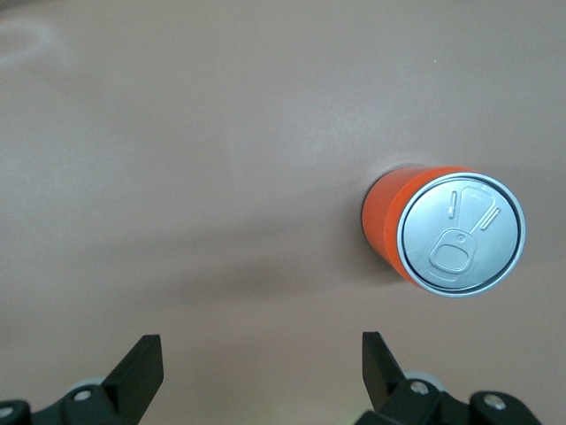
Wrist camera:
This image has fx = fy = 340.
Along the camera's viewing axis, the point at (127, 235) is 68.0 cm out.
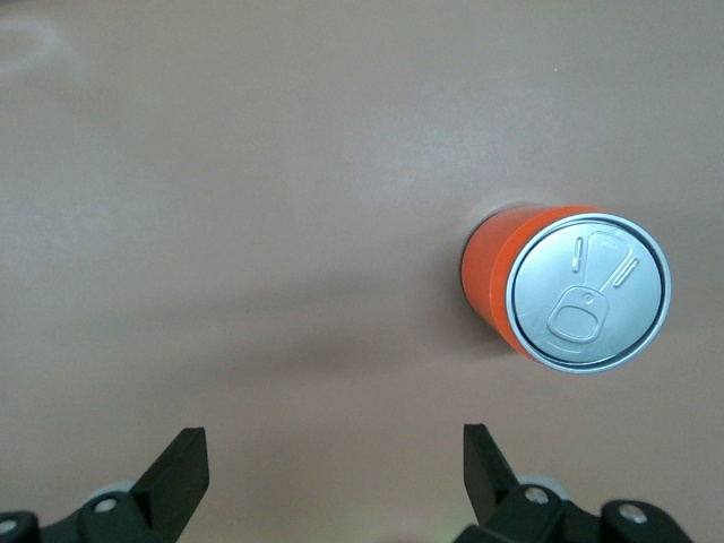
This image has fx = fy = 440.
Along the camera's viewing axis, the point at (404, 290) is 65.8 cm out.
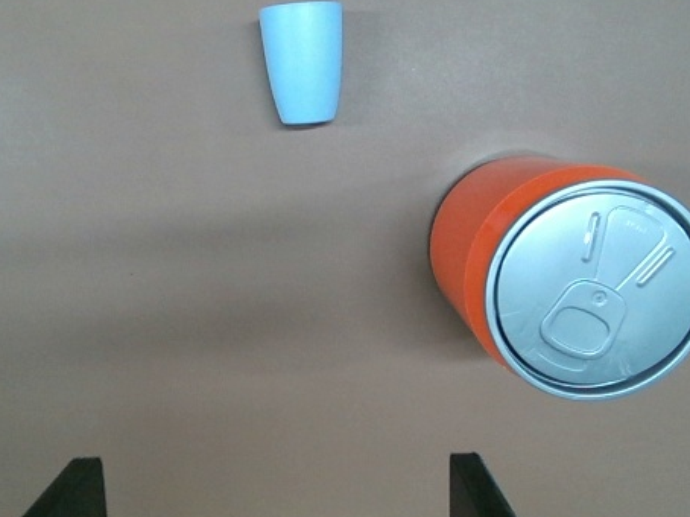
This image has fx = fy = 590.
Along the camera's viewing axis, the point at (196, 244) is 63.5 cm out.
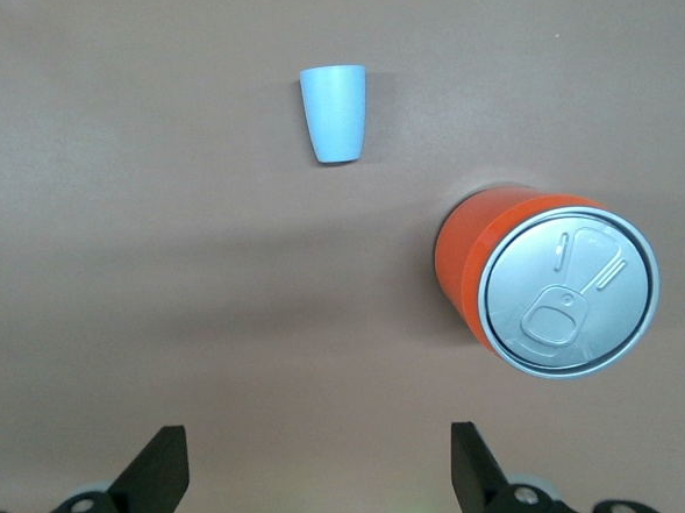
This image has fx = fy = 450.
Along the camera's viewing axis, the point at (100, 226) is 63.5 cm out.
